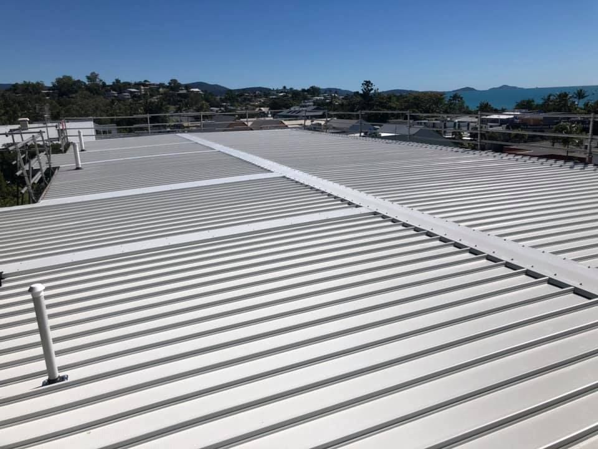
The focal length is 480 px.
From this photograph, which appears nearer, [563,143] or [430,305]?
[430,305]

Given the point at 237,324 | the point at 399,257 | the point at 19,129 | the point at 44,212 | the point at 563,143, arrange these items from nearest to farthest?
1. the point at 237,324
2. the point at 399,257
3. the point at 44,212
4. the point at 19,129
5. the point at 563,143

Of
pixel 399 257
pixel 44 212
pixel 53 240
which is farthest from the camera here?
pixel 44 212

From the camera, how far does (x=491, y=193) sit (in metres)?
7.02

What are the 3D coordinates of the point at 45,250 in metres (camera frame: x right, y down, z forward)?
(-2.69, 0.27, 5.08)

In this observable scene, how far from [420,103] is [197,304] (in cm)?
5918

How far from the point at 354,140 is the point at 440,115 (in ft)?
9.83

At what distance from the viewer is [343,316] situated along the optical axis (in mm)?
3352

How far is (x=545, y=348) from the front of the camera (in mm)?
2865

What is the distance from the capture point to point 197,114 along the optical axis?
67.3ft

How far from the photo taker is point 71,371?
9.27ft

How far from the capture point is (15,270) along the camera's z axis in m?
4.50

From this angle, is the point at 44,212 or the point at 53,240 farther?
the point at 44,212

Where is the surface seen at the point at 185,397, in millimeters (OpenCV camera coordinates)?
(-604, 919, 2539)

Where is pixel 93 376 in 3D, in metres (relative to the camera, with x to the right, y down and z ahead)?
(-1.19, 0.88, 2.75)

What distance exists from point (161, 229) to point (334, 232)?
2.05 meters

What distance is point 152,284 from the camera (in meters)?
4.06

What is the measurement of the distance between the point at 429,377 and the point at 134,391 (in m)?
1.62

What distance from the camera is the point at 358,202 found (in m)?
6.62

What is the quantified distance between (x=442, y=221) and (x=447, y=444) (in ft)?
12.1

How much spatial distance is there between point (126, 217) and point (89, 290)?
2462 millimetres

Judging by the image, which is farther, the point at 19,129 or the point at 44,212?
the point at 19,129

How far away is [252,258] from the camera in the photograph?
4551mm
